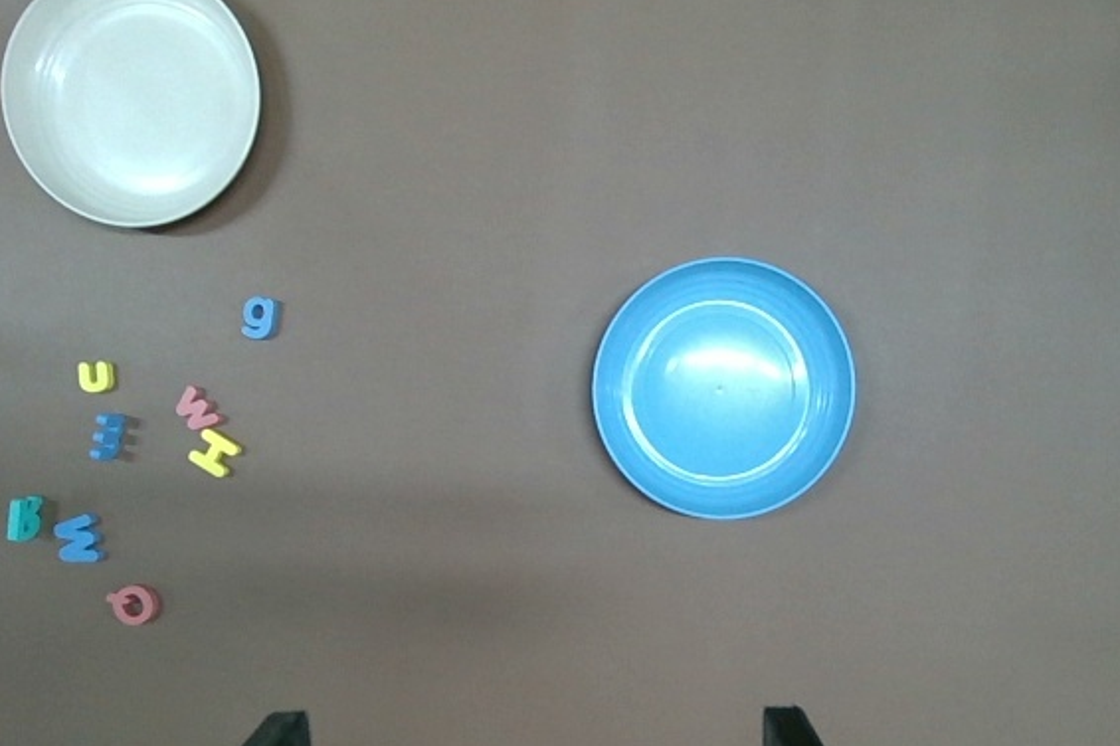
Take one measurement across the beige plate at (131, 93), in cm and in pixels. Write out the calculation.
True span ≈ 19.8 cm
Edges: (0, 95), (260, 95)
Span in the image = 260 − 0 = 260 px
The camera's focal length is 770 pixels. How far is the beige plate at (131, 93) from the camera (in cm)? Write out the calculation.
Depth = focal length × true span / span in the image = 770 × 19.8 / 260 = 58.6 cm
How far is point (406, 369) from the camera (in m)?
0.607
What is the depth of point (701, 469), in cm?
60.0
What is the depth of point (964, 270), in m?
0.591
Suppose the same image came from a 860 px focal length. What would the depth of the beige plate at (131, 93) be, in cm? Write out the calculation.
Depth = focal length × true span / span in the image = 860 × 19.8 / 260 = 65.5 cm
